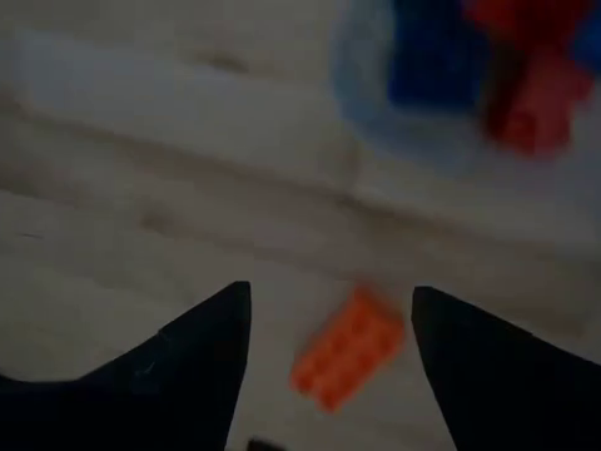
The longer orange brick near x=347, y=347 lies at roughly 205 mm from the camera.
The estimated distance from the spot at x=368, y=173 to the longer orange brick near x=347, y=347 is 87 mm.
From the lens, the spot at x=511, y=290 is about 200 mm away.
